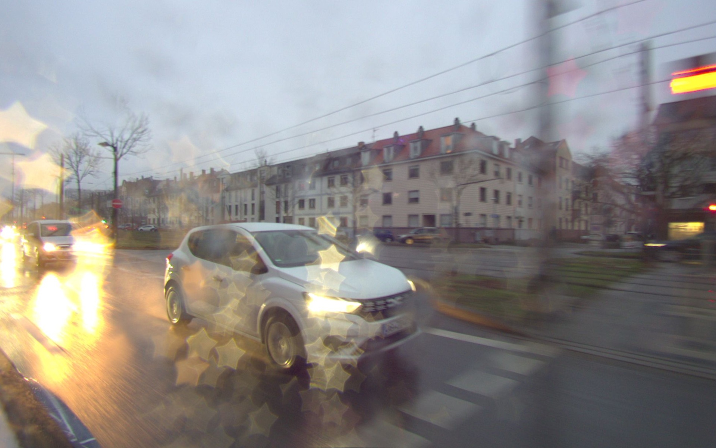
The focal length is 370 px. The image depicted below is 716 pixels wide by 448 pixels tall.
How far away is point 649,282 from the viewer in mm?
9316

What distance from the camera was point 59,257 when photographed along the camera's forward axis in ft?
44.9

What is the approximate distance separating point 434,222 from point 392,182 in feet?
24.6

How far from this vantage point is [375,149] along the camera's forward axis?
55.7 meters

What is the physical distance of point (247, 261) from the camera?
483 centimetres

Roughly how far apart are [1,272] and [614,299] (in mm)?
17085

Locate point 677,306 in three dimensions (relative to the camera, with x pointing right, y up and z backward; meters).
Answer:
(5.56, -1.39, -6.37)

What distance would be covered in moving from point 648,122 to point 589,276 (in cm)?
779

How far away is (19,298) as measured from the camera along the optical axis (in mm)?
7819

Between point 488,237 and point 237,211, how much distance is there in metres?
53.7

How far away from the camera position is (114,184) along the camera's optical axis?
82.0ft

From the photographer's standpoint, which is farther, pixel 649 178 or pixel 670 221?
pixel 670 221

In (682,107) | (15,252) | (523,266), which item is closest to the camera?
(682,107)

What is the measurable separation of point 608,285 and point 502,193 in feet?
130

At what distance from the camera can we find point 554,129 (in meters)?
5.41

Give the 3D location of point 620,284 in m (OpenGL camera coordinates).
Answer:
(6.35, -1.42, -8.81)

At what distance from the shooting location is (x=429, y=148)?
46834 millimetres

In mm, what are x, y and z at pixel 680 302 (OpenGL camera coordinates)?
(5772, -1360, -6540)

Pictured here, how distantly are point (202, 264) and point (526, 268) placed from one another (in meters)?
10.7

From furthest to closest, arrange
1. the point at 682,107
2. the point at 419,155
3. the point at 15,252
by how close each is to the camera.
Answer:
the point at 419,155 > the point at 15,252 > the point at 682,107

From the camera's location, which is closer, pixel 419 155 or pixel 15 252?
pixel 15 252

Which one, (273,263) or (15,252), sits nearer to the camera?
(273,263)

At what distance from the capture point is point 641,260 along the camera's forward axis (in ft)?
46.1
